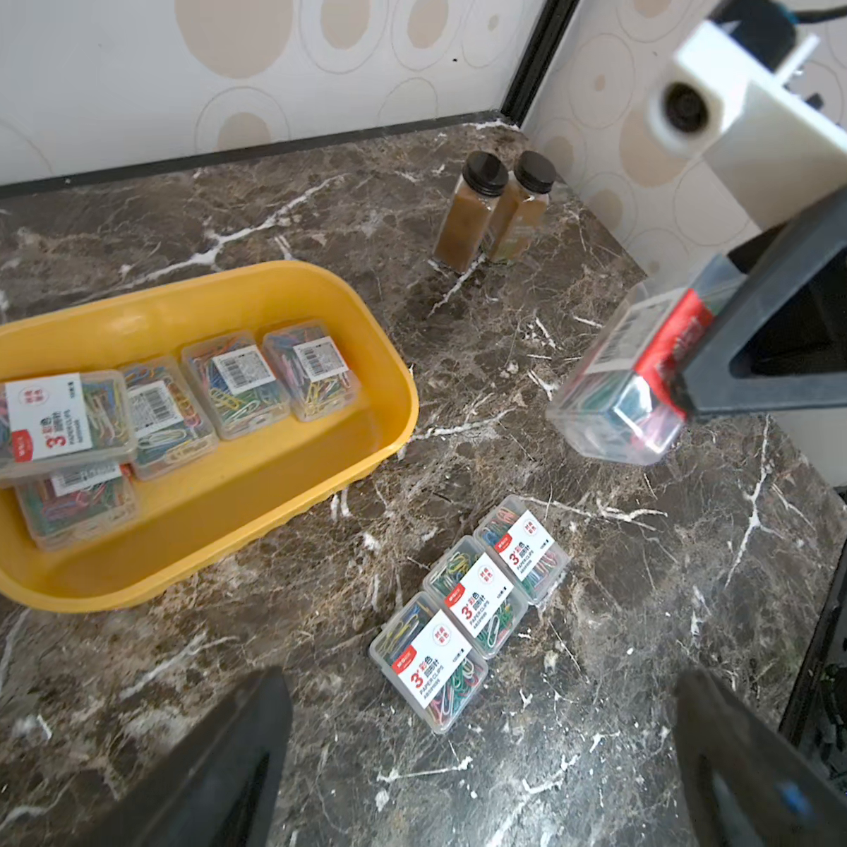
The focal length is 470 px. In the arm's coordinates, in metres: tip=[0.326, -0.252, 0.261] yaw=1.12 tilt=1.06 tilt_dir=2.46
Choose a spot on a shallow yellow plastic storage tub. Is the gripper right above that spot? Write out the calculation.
Shallow yellow plastic storage tub: pixel (209, 507)
Where the gripper would land: (326, 719)
Offset right in the image ≈ -0.094 m
Offset up in the image ≈ 0.114 m
Image right, in the arm's axes = (cos(yaw), sin(yaw)) = (cos(1.12), sin(1.12)) = (0.436, 0.900)
Image up, in the arm's axes = (-sin(yaw), cos(yaw)) = (-0.900, 0.436)
Move = offset right · image right + offset up · image up = -0.094 · (0.436, 0.900) + 0.114 · (-0.900, 0.436) = (-0.144, -0.035) m
New position = tip + move = (0.326, -0.252) + (-0.144, -0.035) = (0.182, -0.287) m
Distance to move = √((-0.144)² + (-0.035)²) = 0.148 m
Lined up (within 0.02 m)? 0.148 ≥ 0.02, so no
